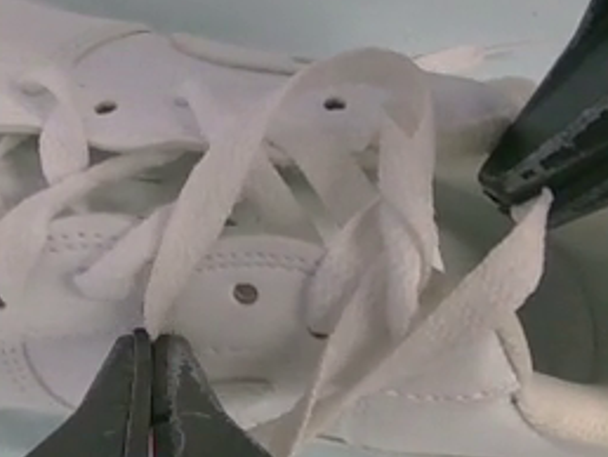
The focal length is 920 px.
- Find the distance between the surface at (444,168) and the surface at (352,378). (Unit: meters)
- 0.040m.
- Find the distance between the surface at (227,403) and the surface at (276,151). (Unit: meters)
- 0.043m.
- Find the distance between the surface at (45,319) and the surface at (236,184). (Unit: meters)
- 0.039m.
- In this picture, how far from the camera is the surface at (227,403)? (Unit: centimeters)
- 15.5cm.
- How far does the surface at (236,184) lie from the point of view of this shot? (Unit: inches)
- 5.4in.
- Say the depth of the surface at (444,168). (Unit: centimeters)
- 15.9cm.
